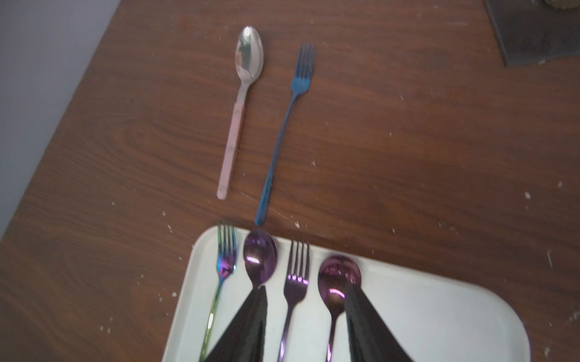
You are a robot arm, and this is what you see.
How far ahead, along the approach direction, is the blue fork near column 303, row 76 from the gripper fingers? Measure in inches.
8.7 inches
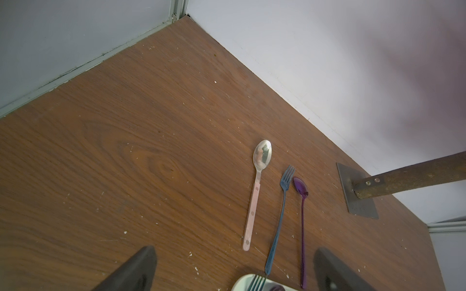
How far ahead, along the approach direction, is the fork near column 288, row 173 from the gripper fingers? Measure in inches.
11.0 inches
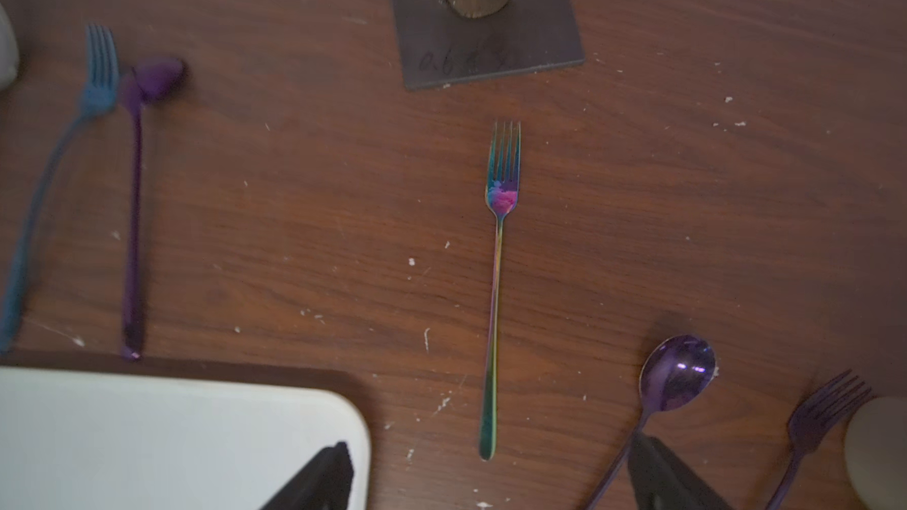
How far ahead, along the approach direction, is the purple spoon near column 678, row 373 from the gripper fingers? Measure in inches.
4.2 inches
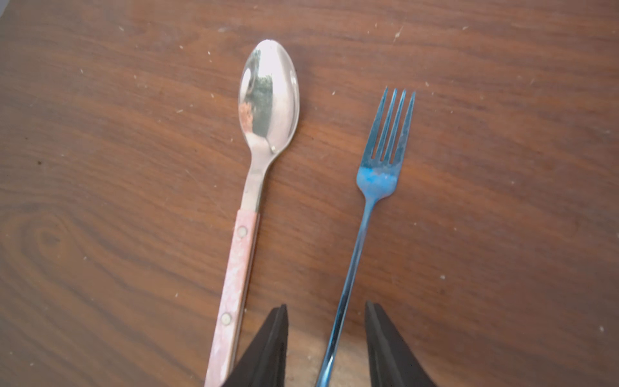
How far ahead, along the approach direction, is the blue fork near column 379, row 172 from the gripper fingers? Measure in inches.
2.2 inches
